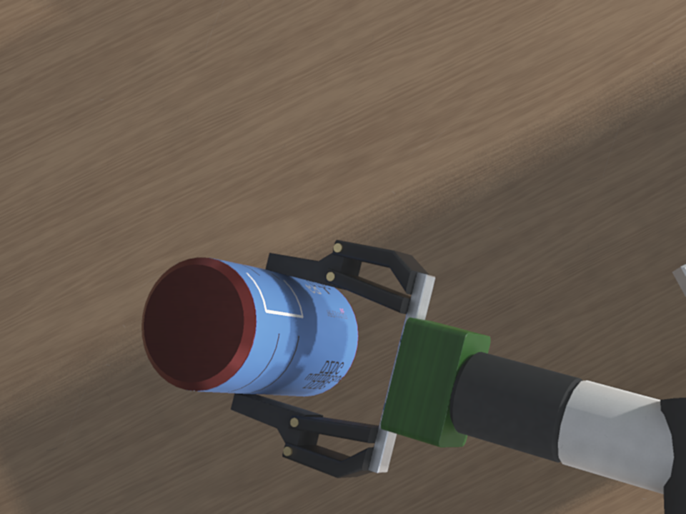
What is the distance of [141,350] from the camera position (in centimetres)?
175.6

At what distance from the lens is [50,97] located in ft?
5.924

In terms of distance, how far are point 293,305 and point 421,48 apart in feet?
3.771

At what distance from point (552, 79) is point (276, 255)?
3.773 feet

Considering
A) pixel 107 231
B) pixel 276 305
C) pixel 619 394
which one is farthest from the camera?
pixel 107 231

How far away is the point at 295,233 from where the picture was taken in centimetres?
178.1

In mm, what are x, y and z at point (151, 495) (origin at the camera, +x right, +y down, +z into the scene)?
(-234, 292, 1728)

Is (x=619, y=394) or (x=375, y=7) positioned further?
(x=375, y=7)

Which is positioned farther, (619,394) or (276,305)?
(276,305)

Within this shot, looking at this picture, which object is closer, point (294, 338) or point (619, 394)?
point (619, 394)

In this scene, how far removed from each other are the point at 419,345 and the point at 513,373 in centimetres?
4.9

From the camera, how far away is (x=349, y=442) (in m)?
1.740

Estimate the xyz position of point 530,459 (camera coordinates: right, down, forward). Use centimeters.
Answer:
(23.2, 25.0, 173.9)

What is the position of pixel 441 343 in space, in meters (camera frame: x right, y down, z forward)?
(0.048, 0.042, 0.676)

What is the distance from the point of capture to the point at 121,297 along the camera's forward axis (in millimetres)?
1766

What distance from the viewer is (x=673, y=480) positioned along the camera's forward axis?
24.33 inches

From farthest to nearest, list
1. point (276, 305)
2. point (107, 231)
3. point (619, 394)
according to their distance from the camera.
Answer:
point (107, 231)
point (276, 305)
point (619, 394)

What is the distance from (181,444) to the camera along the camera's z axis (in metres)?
1.738

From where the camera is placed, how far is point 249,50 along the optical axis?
5.964 feet

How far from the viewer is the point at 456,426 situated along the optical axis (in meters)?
0.674

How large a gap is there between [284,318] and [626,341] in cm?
112.8

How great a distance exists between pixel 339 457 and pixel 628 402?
15.2cm
